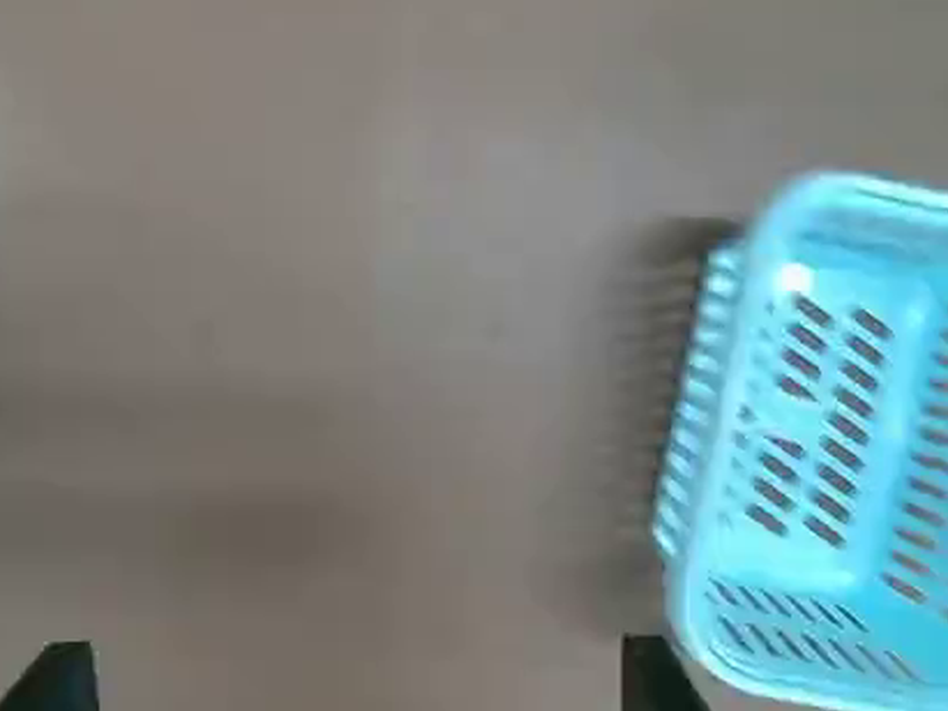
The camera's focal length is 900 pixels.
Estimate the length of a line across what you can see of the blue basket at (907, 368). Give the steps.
Real span ≈ 27.7 cm
Opposite edges: (833, 708), (947, 194)
Span in pixels = sqrt((947 - 833)^2 + (708 - 194)^2) = 526 px
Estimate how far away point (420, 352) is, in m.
0.61
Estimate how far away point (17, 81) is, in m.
0.60
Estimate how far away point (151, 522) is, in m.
0.61
